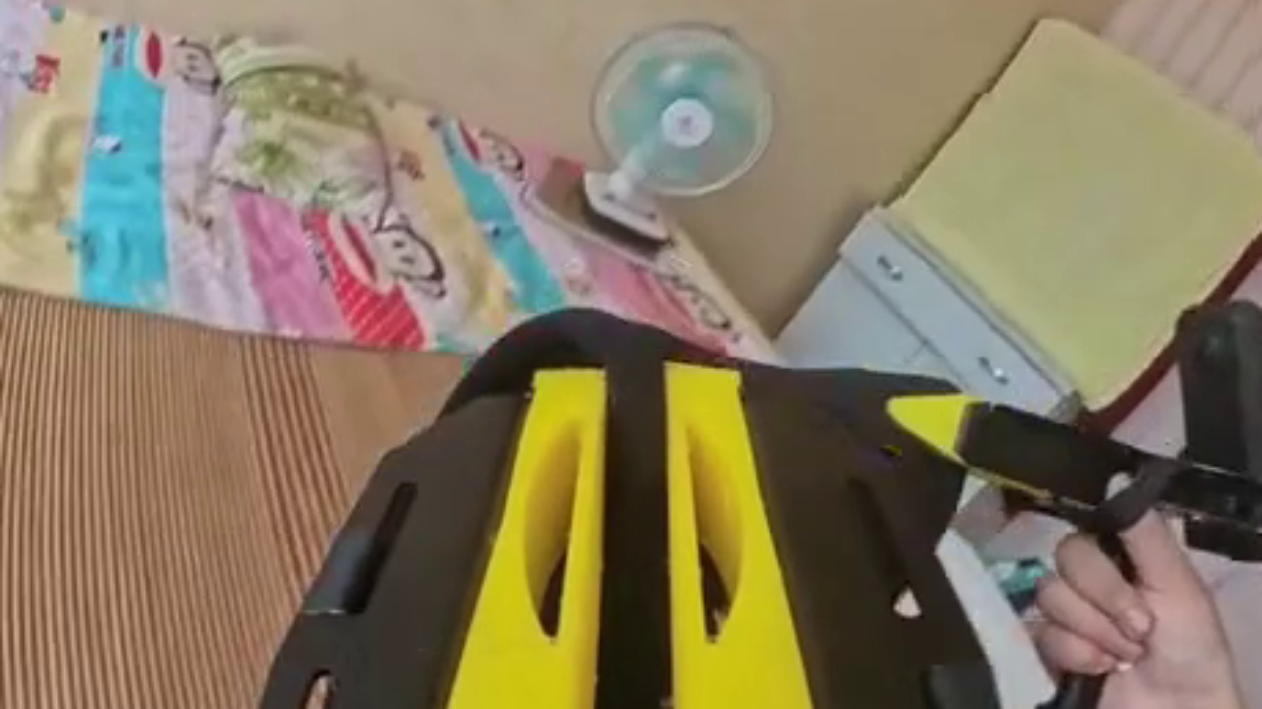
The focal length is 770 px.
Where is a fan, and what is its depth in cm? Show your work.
Position in the image: (680, 114)
Edges: (596, 123), (761, 148)
Size in the image = sqrt((761 - 596)**2 + (148 - 123)**2) = 167 px
Actual size ~ 37.3 cm
Distance from the camera = focal length * actual size / size in the image = 770 * 37.3 / 167 = 172.0 cm
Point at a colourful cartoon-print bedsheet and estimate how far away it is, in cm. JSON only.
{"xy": [339, 223], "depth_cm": 115.4}
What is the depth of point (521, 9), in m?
1.626
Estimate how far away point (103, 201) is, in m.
0.840
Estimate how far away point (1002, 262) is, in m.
2.334
